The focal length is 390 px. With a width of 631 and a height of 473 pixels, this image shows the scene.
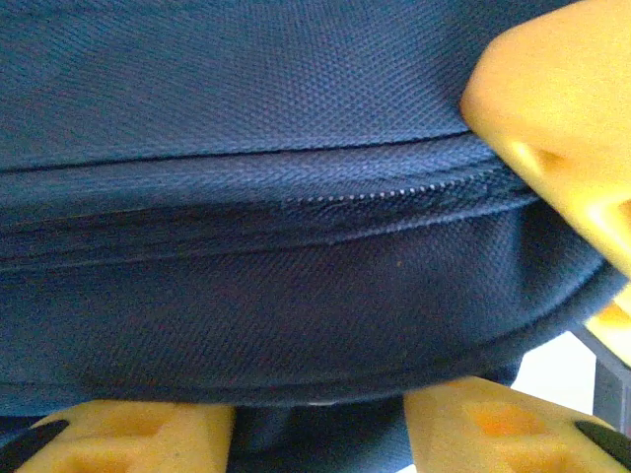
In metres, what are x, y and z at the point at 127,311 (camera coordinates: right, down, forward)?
(-0.031, 0.012, 0.065)

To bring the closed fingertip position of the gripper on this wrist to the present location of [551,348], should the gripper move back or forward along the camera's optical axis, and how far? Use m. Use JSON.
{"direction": "forward", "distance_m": 0.148}

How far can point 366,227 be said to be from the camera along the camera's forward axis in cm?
6.1

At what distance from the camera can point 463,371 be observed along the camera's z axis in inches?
2.37

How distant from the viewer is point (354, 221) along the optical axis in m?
0.06

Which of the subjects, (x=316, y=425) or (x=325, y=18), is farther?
(x=316, y=425)

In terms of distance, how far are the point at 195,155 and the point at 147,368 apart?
0.118 feet

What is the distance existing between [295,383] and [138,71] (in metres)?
0.06

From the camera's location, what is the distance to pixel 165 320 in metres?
0.06

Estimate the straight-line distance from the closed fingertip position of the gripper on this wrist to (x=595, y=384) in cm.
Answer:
24.5

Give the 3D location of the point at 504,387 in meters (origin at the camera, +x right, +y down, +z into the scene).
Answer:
(0.038, 0.029, 0.076)

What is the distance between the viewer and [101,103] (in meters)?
0.06

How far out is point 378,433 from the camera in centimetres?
9.0

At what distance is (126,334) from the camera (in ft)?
0.21

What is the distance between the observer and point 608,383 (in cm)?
24.3

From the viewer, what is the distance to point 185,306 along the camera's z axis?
6.3 cm

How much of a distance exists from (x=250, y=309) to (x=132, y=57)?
4.5 cm

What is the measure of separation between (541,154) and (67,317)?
75 millimetres

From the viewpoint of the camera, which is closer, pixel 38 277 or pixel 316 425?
pixel 38 277

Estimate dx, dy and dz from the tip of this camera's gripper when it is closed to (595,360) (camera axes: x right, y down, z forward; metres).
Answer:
(0.183, 0.045, 0.159)

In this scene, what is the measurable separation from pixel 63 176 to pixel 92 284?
19mm

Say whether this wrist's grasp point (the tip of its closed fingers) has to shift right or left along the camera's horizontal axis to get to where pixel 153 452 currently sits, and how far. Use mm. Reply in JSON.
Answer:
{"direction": "left", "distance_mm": 25}

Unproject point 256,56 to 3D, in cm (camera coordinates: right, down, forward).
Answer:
(-0.9, -2.9, 6.2)
